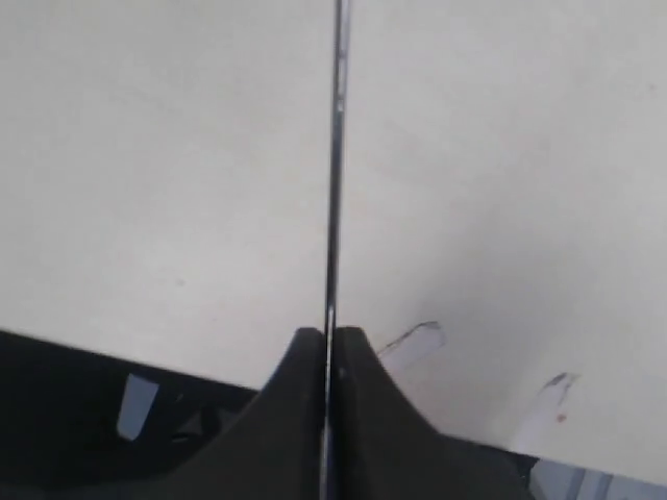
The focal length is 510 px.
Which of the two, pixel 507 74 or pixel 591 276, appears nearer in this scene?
pixel 507 74

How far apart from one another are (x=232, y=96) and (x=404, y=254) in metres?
0.098

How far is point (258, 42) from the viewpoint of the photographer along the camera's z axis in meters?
0.171

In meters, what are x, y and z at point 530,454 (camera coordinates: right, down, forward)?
(0.116, 0.132, 0.303)

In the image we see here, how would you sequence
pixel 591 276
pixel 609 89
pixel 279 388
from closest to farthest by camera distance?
pixel 279 388
pixel 609 89
pixel 591 276

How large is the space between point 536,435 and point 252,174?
228mm

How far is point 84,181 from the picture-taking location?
0.571ft

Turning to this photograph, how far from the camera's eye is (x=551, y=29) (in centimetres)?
19.7

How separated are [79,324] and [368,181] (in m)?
0.122

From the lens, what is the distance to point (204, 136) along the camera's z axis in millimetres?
178

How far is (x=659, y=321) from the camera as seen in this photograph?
0.931 feet

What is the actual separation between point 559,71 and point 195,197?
149mm

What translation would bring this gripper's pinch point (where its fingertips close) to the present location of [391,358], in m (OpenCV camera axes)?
(0.029, 0.030, 0.124)

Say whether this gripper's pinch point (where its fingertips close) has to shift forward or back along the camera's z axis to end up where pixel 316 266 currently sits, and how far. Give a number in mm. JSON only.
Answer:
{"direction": "forward", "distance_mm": 92}

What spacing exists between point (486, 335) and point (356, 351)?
0.557 feet

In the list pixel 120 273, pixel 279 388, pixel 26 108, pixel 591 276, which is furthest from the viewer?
pixel 591 276

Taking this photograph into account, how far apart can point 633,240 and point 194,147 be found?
212 millimetres

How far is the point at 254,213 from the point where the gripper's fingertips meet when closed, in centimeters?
8.9

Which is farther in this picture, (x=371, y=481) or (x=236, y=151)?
(x=236, y=151)

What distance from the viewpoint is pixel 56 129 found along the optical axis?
165 mm

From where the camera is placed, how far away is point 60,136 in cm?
16.6

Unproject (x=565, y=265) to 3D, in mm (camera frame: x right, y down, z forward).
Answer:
(112, 17, 249)

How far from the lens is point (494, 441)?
28.8 centimetres

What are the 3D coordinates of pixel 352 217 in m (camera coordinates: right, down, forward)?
(0.008, -0.005, 0.207)

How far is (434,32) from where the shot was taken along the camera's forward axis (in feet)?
0.606

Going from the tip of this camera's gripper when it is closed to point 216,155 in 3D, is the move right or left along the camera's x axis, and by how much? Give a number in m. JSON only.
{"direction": "left", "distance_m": 0.040}

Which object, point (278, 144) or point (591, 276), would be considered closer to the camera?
point (278, 144)
